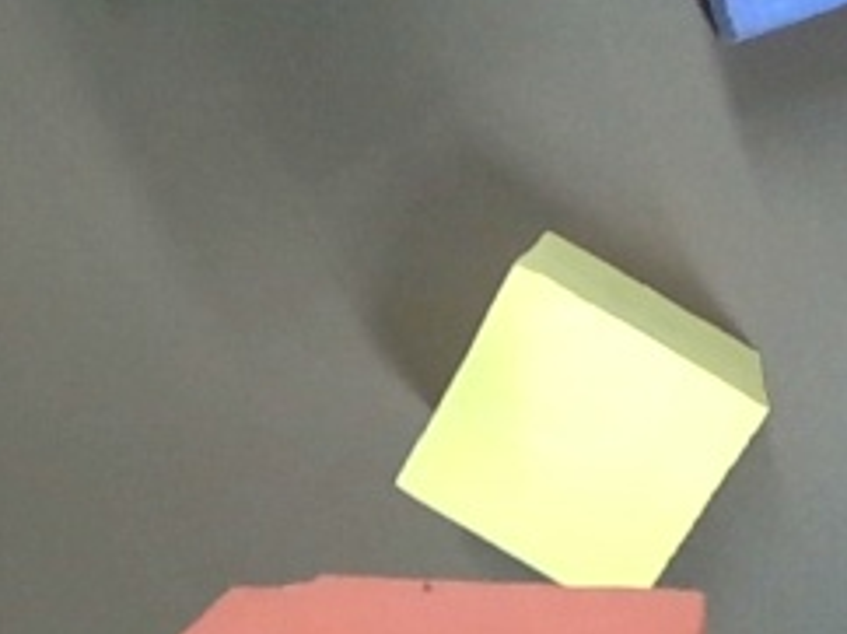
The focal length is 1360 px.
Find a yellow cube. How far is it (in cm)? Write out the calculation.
Pixel: (579, 443)
Endpoints: (466, 356), (709, 495)
Size in pixels = √((709 - 466)² + (495 - 356)²) = 280 px
Actual size ≈ 6.2 cm
Distance from the camera = focal length · actual size / size in pixels = 1360 · 6.2 / 280 = 30.1 cm
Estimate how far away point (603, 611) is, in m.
0.17
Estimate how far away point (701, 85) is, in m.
0.33
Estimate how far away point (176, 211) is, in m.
0.36
